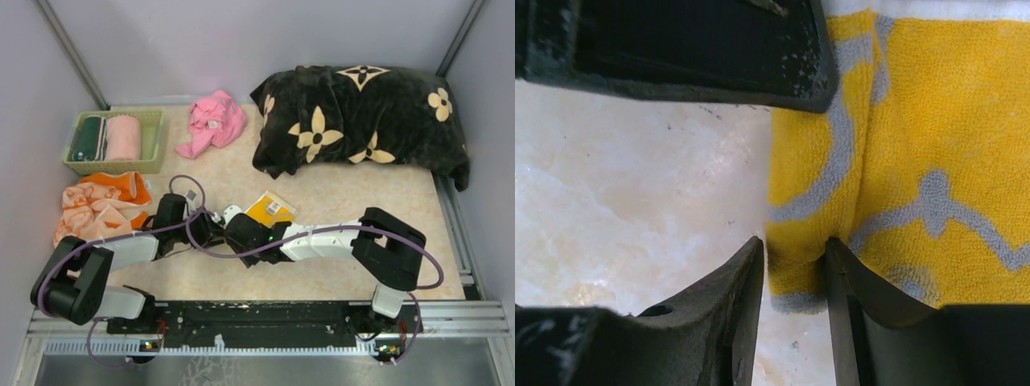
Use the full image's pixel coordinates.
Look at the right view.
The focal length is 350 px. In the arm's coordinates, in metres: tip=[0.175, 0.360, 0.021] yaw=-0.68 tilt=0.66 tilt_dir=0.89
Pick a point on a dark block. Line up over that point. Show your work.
Dark block: at (657, 49)
Where the gripper would land: (795, 243)
Gap right in the picture ≈ -0.025 m
Gap up in the picture ≈ 0.065 m
Picture right, in the arm's axes = (cos(yaw), sin(yaw)) = (cos(-0.68), sin(-0.68)) = (0.778, -0.629)
Picture up, in the arm's axes = (-sin(yaw), cos(yaw)) = (0.629, 0.778)
Move = gap right · picture right + gap up · picture up = -0.025 · (0.778, -0.629) + 0.065 · (0.629, 0.778) = (0.021, 0.066) m
Goal = tip + move = (0.175, 0.360) + (0.021, 0.066) = (0.196, 0.426) m
Length of the move = √(0.021² + 0.066²) = 0.069 m
Lined up already (within 0.02 m)? 0.069 ≥ 0.02, so no
